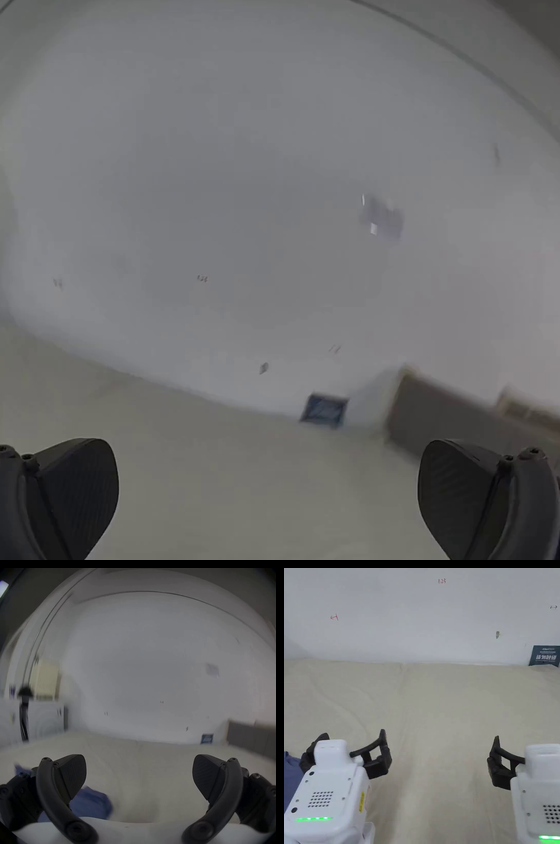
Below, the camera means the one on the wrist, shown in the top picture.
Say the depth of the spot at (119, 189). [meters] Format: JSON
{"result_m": 1.12}
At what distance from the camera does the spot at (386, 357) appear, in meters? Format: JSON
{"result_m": 1.22}
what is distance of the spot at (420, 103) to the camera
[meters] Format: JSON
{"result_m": 1.37}
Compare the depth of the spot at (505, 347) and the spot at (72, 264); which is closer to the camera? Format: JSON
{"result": "spot at (72, 264)"}
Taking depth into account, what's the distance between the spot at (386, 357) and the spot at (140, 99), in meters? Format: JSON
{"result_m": 1.69}
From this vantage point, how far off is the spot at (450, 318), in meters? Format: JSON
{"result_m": 1.29}
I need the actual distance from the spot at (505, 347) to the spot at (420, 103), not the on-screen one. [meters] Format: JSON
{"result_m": 1.49}
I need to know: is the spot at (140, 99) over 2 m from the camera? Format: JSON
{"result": false}
